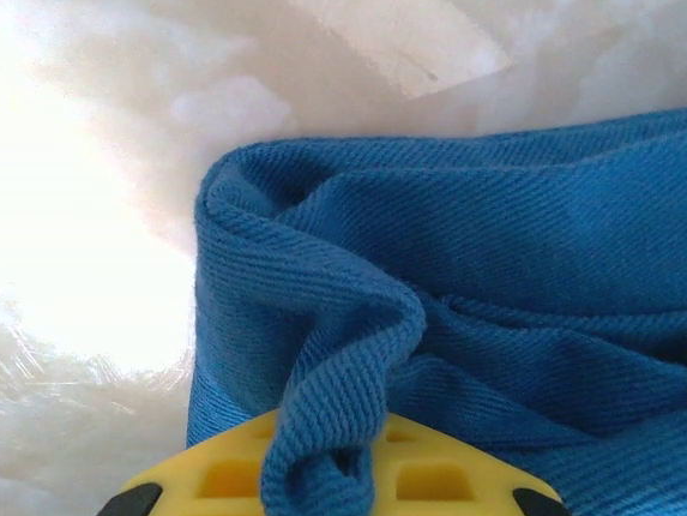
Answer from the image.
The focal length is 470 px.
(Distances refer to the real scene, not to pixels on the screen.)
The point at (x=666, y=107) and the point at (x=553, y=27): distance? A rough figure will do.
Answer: about 4 centimeters
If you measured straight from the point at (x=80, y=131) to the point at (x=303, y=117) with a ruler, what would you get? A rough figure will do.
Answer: about 4 centimeters
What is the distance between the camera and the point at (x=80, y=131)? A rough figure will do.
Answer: about 8 centimeters
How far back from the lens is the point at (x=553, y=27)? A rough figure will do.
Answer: about 10 centimeters
